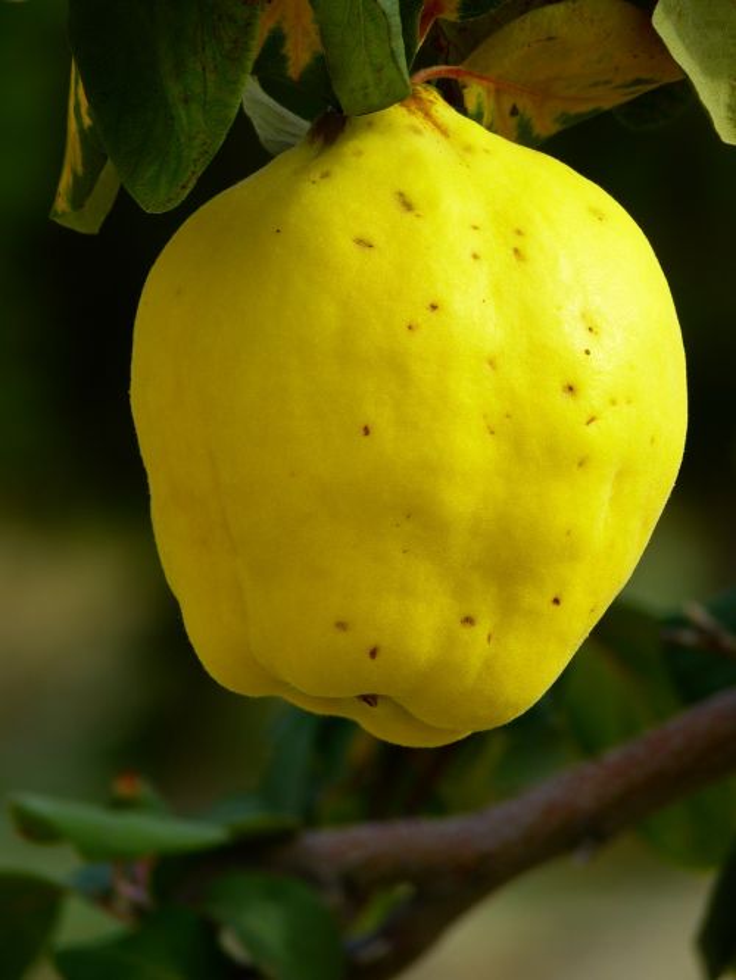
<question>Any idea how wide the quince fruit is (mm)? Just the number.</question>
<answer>90</answer>
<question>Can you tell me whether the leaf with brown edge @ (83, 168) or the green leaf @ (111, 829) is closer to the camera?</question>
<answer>leaf with brown edge</answer>
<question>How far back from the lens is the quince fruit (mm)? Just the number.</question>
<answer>396</answer>
